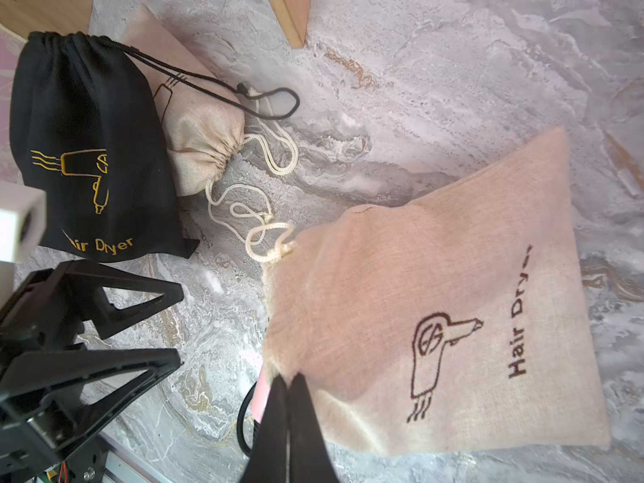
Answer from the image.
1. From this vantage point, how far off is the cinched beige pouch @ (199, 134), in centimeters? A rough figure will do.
28cm
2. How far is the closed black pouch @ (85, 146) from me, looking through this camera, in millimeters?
260mm
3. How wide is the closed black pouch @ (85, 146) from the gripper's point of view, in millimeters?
137mm
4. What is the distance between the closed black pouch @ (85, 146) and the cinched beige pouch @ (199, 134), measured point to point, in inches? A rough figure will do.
4in
